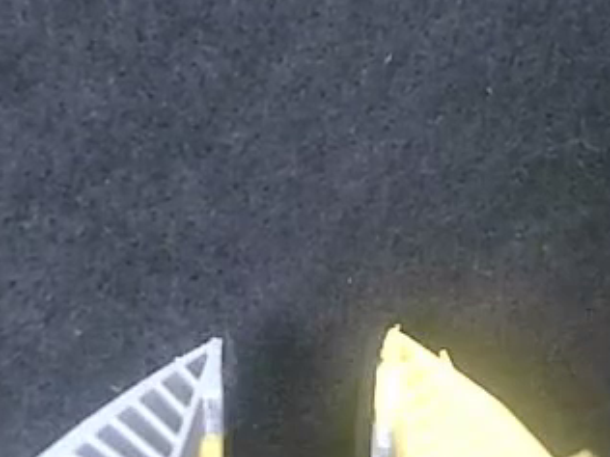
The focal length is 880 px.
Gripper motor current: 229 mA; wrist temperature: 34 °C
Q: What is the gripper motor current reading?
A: 229 mA
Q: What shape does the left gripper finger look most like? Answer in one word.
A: Triangle
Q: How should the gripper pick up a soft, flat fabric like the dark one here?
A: Pinch it gently and lift slowly.
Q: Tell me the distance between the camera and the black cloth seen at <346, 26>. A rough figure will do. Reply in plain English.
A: Looking through the camera, the black cloth seen at <346, 26> is about 13 centimeters away.
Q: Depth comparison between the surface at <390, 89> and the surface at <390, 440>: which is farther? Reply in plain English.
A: Looking at the surface at <390, 89> and the surface at <390, 440>, the one further back is the surface at <390, 89>.
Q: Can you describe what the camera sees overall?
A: A dark, fuzzy surface that looks like fabric or carpet fills most of the view. Two pointed gripper fingers reach in from the bottom edge, the left one pale and ribbed and the right one bright yellow. No separate loose objects are plain to see on the surface.
